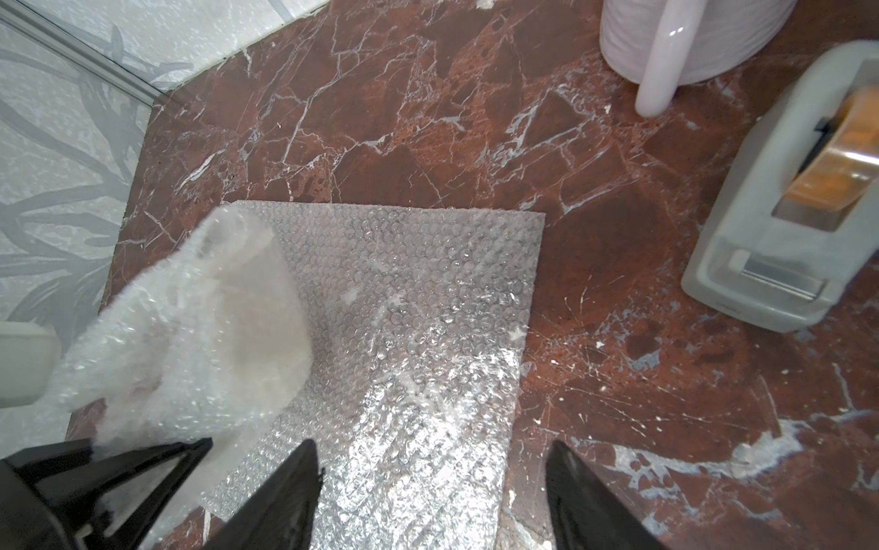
Please tell me the depth of the bubble wrap near x=416, y=283 as seen from the camera.
26.5cm
Relative to where the hand is now, is the bubble wrap near x=416, y=283 left or right?
Left
